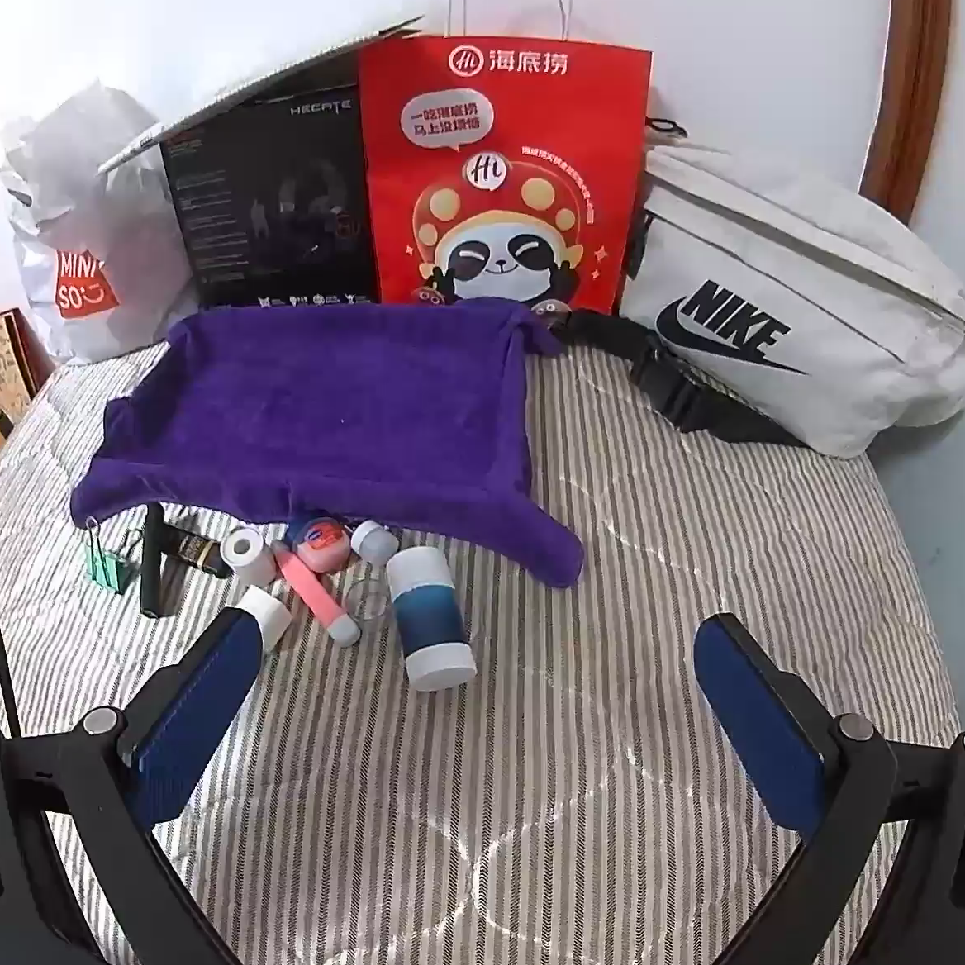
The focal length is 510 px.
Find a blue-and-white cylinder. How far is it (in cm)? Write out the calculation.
Position in the image: (432, 616)
Edges: (396, 626), (459, 609)
Size in the image = √((459 − 396)² + (626 − 609)²) = 65 px
Real size ≈ 3.5 cm
Distance from the camera = focal length × real size ÷ size in the image = 510 × 3.5 ÷ 65 = 27.5 cm
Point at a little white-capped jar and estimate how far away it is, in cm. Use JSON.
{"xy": [372, 539], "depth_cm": 30.0}
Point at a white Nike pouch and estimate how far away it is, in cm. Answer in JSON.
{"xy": [799, 294], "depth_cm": 31.7}
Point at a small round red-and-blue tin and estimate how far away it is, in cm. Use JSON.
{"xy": [318, 540], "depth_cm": 29.8}
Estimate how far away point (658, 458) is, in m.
0.371
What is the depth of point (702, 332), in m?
0.396
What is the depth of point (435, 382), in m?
0.416
